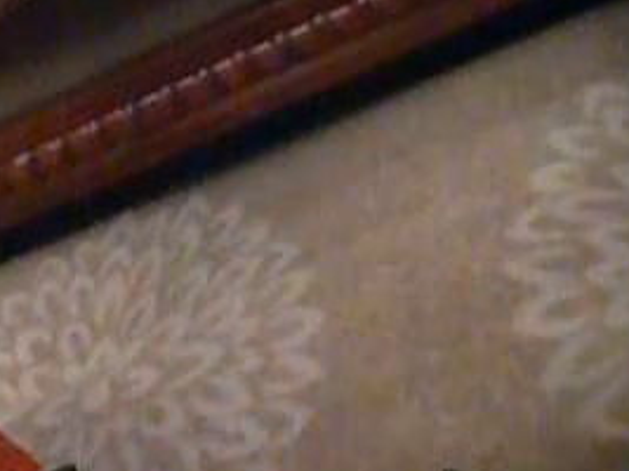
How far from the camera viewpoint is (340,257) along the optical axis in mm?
731

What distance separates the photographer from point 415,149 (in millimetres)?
794

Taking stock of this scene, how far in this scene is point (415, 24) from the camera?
741 mm

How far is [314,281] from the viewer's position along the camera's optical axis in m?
0.723

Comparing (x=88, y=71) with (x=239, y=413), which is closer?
(x=239, y=413)

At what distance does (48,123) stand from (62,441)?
242mm

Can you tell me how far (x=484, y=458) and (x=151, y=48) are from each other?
42.1 centimetres

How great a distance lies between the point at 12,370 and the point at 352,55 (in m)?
0.429

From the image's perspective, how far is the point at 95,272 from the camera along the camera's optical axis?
2.775 feet

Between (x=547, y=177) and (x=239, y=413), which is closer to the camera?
(x=239, y=413)

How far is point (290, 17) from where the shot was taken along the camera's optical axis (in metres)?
0.732

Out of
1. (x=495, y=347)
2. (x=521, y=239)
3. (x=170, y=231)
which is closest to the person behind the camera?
(x=495, y=347)

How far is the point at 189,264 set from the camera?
2.627ft

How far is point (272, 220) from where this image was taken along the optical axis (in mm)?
801

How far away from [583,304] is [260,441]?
26.2cm

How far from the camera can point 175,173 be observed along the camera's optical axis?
2.986ft

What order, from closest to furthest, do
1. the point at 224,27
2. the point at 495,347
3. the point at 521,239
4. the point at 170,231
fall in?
the point at 495,347 < the point at 521,239 < the point at 224,27 < the point at 170,231

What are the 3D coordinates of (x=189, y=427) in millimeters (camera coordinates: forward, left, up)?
(659, 110, -126)

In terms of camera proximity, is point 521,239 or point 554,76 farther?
point 554,76

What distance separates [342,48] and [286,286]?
0.589ft

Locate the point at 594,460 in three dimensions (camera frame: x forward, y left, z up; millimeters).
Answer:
(531, -182, -112)

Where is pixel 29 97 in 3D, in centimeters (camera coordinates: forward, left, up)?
(74.8, 29.0, 10.5)

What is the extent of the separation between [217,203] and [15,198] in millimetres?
219
